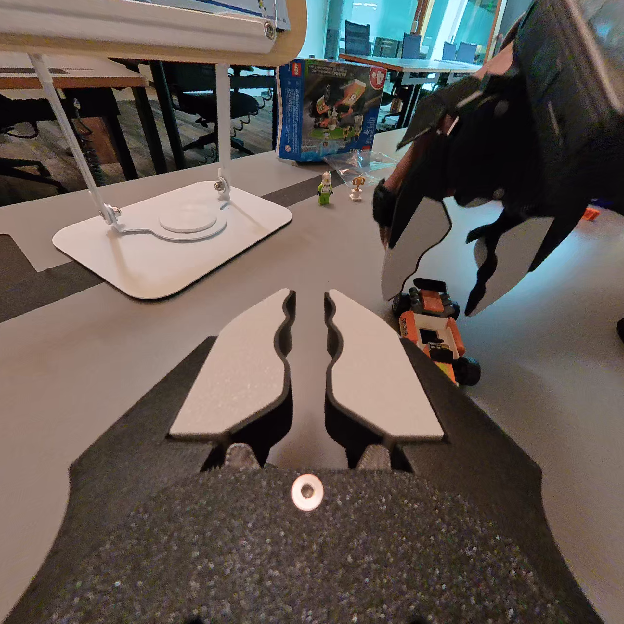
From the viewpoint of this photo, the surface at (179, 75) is 126.5 centimeters away.
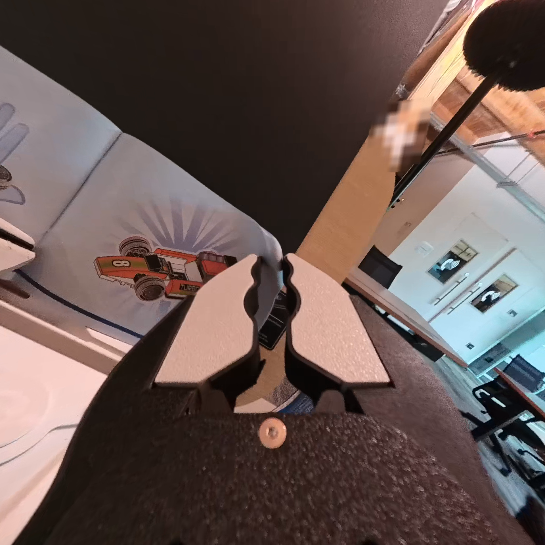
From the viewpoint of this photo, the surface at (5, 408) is 19.8 centimeters away.
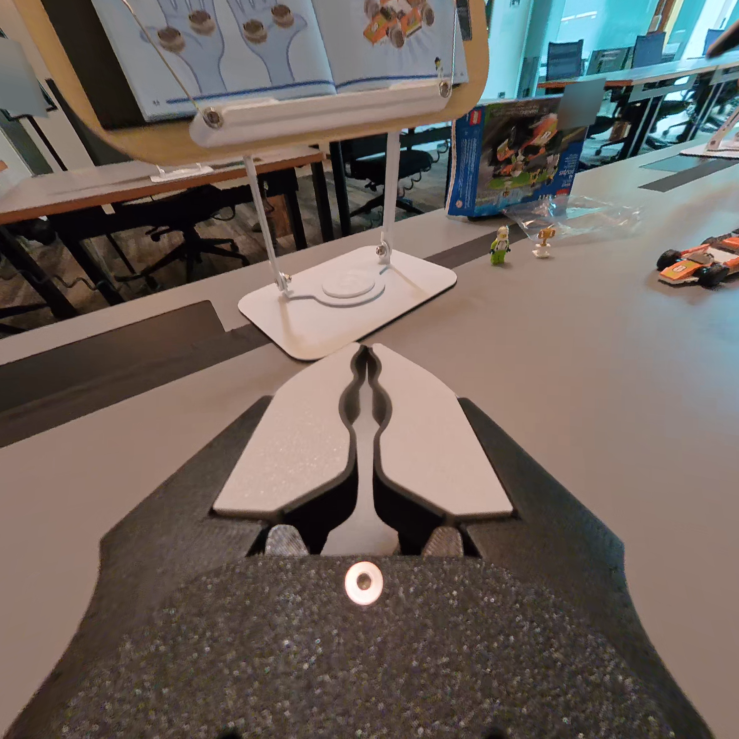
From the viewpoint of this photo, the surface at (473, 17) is 27.7 centimeters away.
